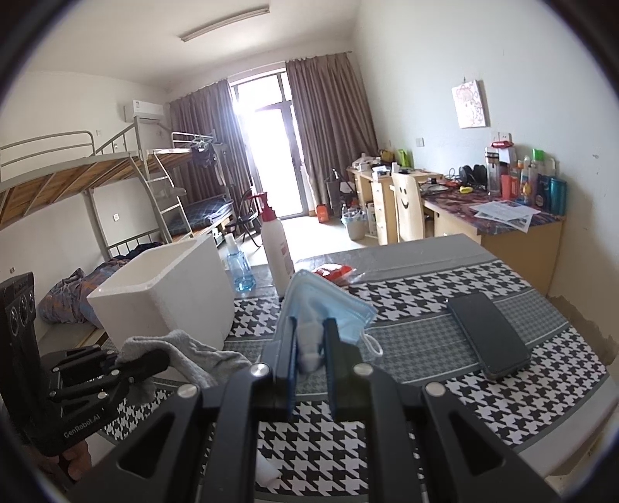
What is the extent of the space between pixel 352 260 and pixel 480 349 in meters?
0.351

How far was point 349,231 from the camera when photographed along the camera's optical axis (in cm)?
264.6

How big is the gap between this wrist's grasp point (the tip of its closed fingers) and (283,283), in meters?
0.321

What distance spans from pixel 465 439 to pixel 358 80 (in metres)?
4.173

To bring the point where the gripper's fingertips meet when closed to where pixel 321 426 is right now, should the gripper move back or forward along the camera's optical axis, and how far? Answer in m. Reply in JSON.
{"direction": "forward", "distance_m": 0.076}

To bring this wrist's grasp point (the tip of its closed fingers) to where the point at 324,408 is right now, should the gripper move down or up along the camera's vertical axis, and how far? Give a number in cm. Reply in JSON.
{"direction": "down", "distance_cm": 12.3}

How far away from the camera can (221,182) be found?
3.284 m

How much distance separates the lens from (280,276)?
43.9 centimetres

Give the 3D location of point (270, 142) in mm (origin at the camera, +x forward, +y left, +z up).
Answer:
(3529, 660, 2012)

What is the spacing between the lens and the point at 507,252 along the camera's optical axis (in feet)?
1.806

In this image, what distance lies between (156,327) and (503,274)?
58.2cm

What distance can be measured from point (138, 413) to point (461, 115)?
6.281 feet

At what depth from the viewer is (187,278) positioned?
0.922 ft

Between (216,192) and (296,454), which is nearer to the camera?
(296,454)

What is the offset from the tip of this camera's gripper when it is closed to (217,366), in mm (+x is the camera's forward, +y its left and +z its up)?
(67, 88, -60)

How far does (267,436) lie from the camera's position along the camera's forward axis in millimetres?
202

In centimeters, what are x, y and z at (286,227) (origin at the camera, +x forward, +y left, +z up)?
(358.5, 36.6, 54.8)

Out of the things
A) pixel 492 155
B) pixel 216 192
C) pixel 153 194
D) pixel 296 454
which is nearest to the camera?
pixel 296 454

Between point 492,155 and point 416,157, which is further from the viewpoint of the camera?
point 416,157

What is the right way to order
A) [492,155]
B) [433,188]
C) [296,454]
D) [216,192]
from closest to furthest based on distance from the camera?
[296,454] → [492,155] → [433,188] → [216,192]

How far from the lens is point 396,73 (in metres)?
1.747

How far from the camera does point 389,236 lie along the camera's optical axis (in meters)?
1.887

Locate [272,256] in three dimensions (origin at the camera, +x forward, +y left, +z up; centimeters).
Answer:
(42.6, 6.7, 1.2)

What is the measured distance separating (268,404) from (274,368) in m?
0.017

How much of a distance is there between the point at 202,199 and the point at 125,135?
1.841 metres

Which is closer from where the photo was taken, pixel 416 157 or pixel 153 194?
pixel 153 194

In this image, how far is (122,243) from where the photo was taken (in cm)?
190.9
